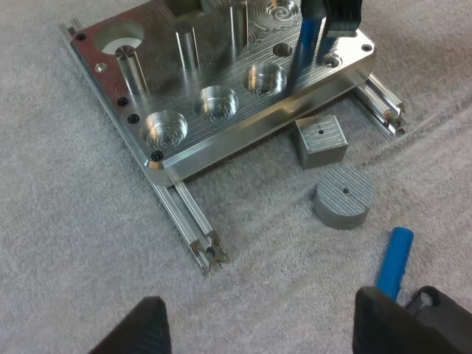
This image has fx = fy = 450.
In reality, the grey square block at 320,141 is 5 centimeters wide.
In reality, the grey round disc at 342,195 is 5 centimeters wide.
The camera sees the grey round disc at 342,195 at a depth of 38 centimeters.
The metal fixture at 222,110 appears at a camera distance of 40 centimeters.
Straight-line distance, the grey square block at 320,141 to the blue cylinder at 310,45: 9 centimeters.
